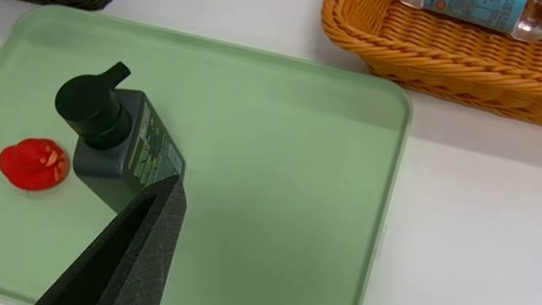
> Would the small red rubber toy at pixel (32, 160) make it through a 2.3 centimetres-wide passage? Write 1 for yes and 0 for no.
0
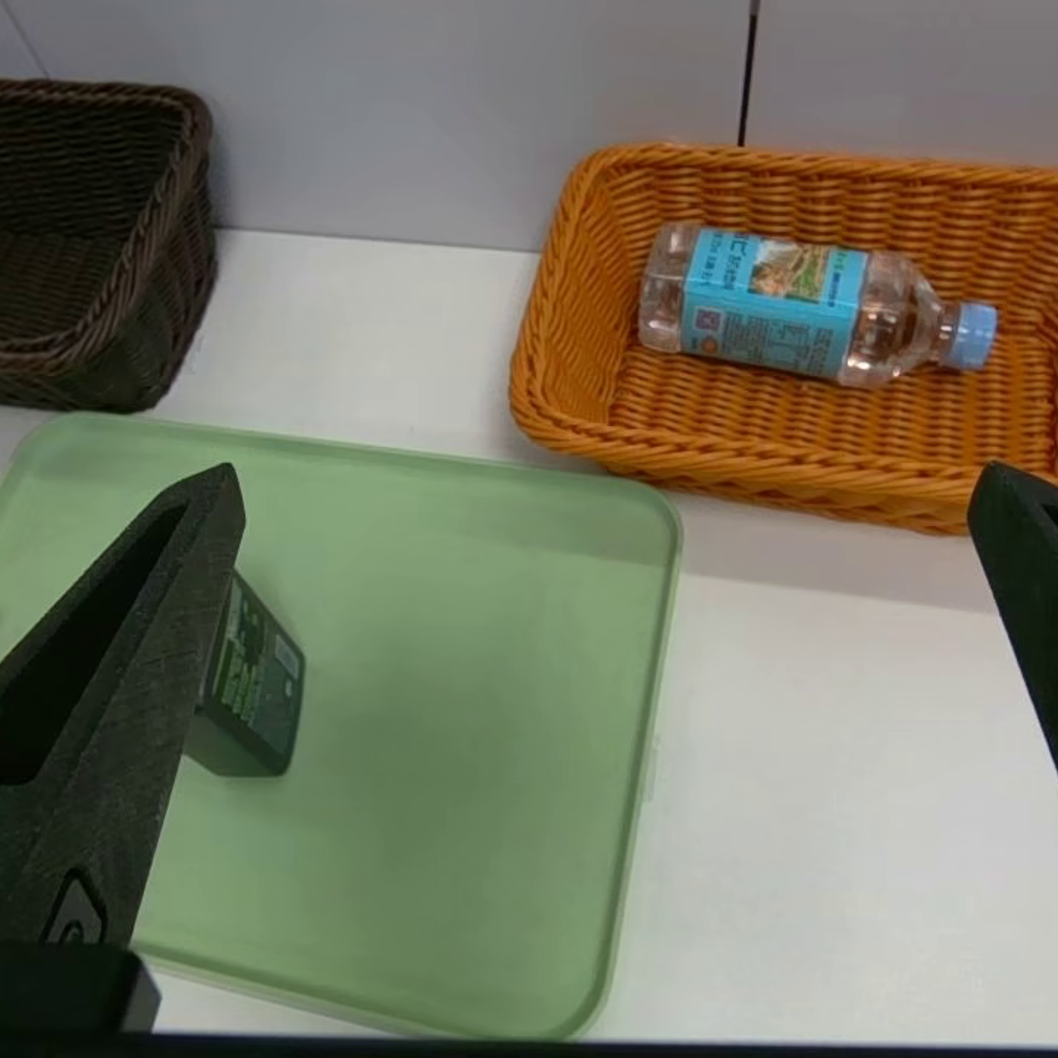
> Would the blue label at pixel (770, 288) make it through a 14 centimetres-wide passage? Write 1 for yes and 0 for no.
1
